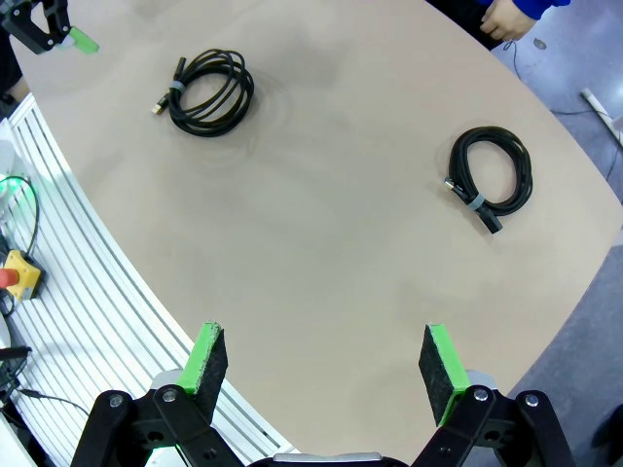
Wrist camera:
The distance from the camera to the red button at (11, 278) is 49cm.
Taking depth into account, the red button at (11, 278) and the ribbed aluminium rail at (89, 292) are 18cm apart.
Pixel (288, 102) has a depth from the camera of 44cm.
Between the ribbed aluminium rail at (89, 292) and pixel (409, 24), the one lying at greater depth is the ribbed aluminium rail at (89, 292).
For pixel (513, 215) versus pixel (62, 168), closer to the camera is pixel (513, 215).
